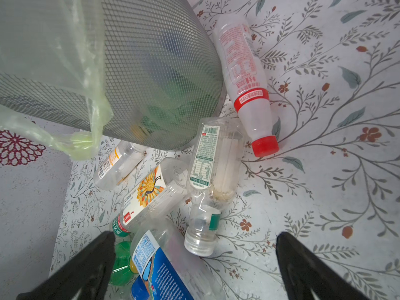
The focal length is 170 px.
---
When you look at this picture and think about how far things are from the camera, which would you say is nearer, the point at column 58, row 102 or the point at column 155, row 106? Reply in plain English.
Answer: The point at column 58, row 102 is closer.
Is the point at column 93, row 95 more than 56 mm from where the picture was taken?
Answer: yes
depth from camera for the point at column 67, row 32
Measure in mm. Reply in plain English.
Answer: Around 108 mm.
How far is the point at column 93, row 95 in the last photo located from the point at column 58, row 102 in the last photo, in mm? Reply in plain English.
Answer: I'd say 41 mm.
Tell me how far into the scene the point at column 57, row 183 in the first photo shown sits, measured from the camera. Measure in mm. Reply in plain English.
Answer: Its depth is about 645 mm.
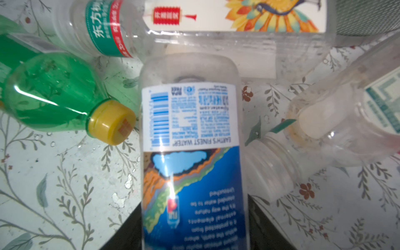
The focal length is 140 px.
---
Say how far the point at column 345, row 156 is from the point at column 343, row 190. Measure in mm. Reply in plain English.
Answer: Close to 68 mm.
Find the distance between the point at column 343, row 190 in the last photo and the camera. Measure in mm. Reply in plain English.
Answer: Around 132 mm.
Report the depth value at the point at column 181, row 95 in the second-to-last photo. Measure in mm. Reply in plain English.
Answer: 222 mm.
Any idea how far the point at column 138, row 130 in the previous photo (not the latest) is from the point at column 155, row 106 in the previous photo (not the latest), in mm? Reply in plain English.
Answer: Best guess: 42 mm.
